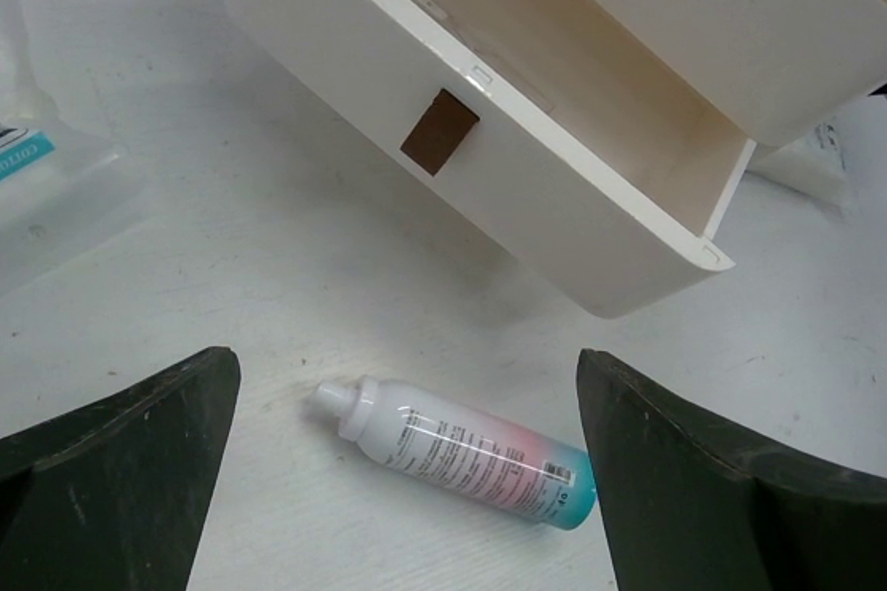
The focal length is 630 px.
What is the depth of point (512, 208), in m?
0.29
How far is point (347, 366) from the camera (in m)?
0.35
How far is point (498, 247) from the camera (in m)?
0.41
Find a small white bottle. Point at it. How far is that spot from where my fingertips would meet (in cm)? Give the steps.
Where the fingertips would meet: at (404, 364), depth: about 14.9 cm
Small white bottle: at (487, 458), depth: about 31.4 cm
Ahead = object depth - fingertip depth = 31.4 - 14.9 = 16.5 cm
Right of the fingertips: about 3.6 cm
Down from the fingertips: about 6.6 cm
Total distance = sqrt(ahead^2 + right^2 + down^2) = sqrt(16.5^2 + 3.6^2 + 6.6^2) = 18.1 cm
